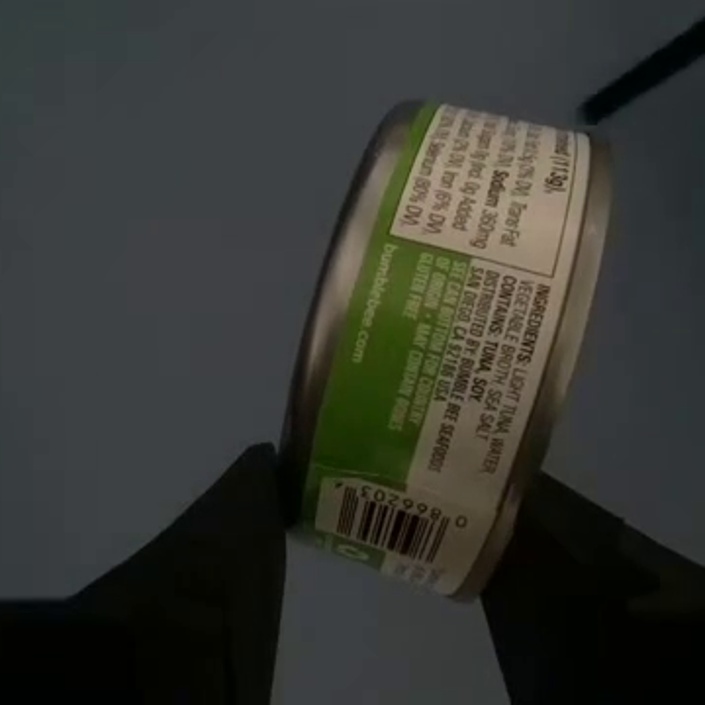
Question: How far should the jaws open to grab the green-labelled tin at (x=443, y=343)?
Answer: Looks like 3.4 cm.

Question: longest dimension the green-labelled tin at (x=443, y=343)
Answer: It comes to about 6.8 cm.

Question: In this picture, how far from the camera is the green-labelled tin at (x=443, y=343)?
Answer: 8.0 cm.

